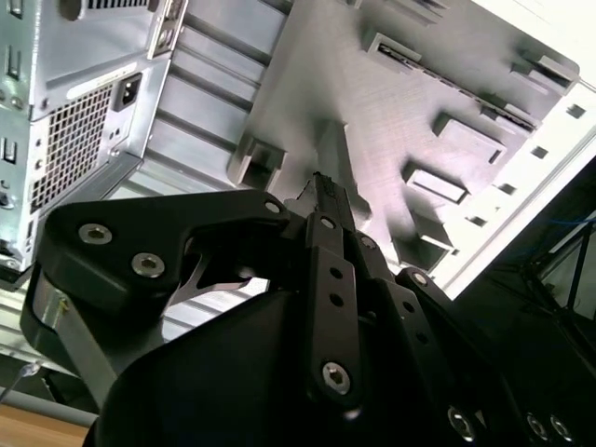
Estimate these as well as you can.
In this picture, how far from the camera is pixel [237, 60] (metres)?
Answer:
0.287 m.
Along the viewing direction, how far away is pixel [239, 323] (metres)?
Answer:
0.076 m.
Which is closer to where the photo was taken from, pixel [433, 132] or pixel [479, 221]?
Answer:
Pixel [433, 132].
How far is pixel [328, 212] from where the picture was taken (metres)?
Answer:
0.136 m.
So how far away from us is pixel [512, 124] in this picture (metres)?
Answer:
0.273 m.
Camera-to-pixel [185, 88] range (metres)?
Answer:
0.299 m.
How far apart are pixel [512, 124] and pixel [433, 132] in real space, point to point (metres)?
Answer:
0.057 m.
